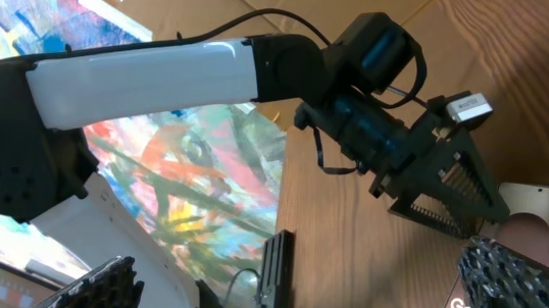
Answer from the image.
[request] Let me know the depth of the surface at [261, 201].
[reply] 1141 mm.
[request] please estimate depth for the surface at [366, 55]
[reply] 300 mm.
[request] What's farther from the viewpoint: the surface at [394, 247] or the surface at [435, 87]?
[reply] The surface at [435, 87].
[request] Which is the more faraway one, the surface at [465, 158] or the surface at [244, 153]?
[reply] The surface at [244, 153].
